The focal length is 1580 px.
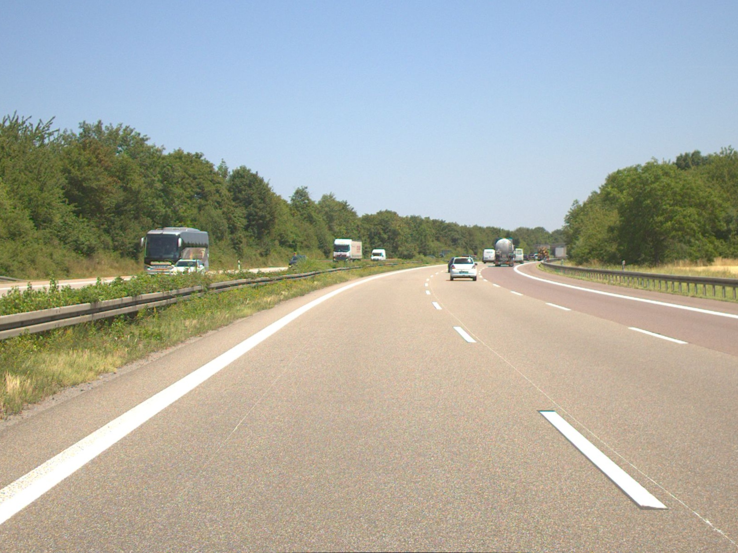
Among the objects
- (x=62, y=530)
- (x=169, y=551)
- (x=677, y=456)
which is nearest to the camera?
(x=169, y=551)

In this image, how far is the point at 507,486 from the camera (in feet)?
34.5

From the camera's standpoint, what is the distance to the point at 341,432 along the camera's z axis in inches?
536

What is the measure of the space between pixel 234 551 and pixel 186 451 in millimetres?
4250

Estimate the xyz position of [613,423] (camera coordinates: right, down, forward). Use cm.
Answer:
(225, 134, 1447)

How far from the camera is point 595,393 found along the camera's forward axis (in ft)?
57.8

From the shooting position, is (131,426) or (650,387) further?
(650,387)

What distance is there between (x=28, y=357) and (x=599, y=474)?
10.3 metres

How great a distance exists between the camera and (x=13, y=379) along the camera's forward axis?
17179 mm

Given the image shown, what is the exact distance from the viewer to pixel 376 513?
937 cm

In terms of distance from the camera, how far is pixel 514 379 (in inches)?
765

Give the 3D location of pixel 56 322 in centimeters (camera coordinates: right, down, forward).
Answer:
(-441, 64, 2236)

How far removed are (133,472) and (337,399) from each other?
5.67 m

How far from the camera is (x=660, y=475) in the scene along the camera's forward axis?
1102 centimetres

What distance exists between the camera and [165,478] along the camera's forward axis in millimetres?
10824

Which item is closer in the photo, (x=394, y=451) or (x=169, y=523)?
(x=169, y=523)

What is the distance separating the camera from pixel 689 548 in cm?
823

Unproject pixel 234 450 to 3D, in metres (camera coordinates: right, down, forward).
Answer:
(-1.04, 1.35, 12.32)

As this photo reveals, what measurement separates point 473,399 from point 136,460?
5.79m

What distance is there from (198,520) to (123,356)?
13.3 m

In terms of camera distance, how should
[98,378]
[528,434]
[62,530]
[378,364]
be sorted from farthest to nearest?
[378,364] > [98,378] > [528,434] > [62,530]

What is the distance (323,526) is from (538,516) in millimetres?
1294

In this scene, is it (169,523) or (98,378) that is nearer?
(169,523)
